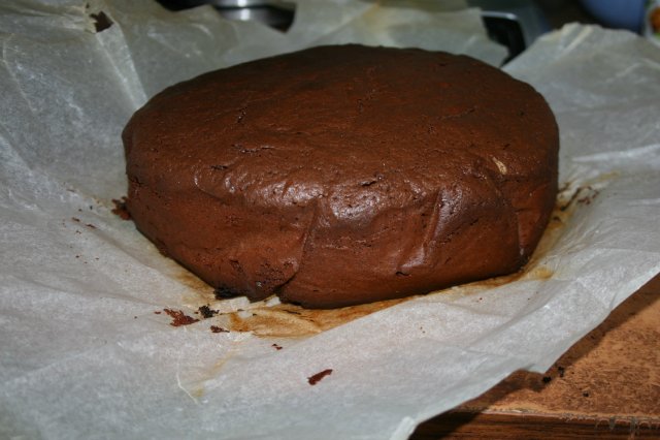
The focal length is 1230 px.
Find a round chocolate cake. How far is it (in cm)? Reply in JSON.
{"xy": [345, 173], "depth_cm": 55.6}
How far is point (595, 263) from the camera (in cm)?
55.4
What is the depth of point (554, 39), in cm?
74.1
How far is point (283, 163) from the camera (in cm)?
56.3
